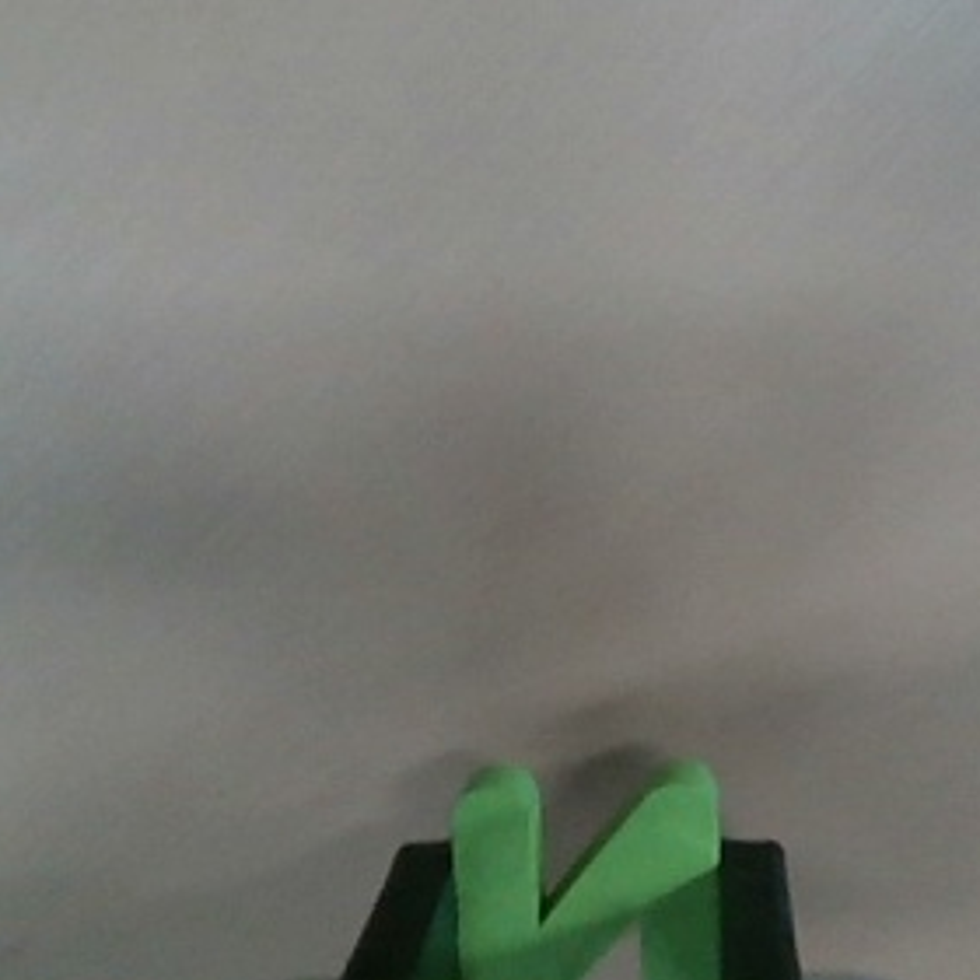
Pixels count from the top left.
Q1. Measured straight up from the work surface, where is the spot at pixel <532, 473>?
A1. It's 0.0 centimetres up.

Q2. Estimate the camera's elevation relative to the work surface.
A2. It's 16.4 centimetres up.

